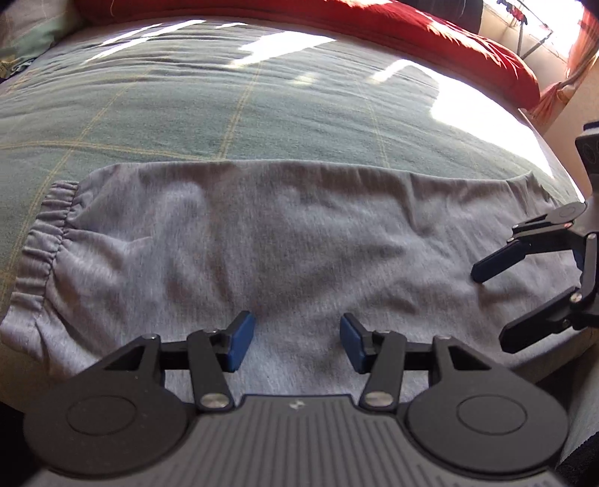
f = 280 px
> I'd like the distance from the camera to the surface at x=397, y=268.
Somewhere near 0.192 meters.
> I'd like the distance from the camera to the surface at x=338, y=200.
Somewhere near 0.213 meters.
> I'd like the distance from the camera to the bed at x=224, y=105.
Somewhere near 0.267 meters.
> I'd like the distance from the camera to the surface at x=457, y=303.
Somewhere near 0.190 meters.
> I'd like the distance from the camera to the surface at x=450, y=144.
Somewhere near 0.340 meters.
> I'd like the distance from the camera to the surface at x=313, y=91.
Somewhere near 0.329 meters.
